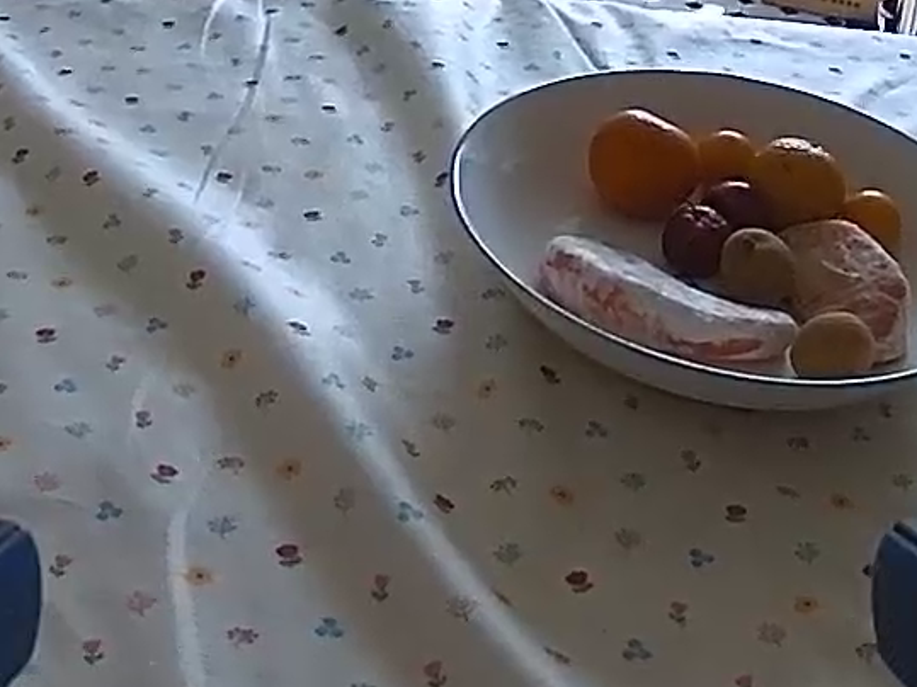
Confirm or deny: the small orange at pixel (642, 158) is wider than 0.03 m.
Yes

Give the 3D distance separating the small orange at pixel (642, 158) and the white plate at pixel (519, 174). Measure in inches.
That's roughly 1.9 in.

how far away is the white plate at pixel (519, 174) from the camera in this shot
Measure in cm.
Somewhere near 47.9 cm.

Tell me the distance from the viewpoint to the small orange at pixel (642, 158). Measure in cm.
Depth: 48.0 cm.

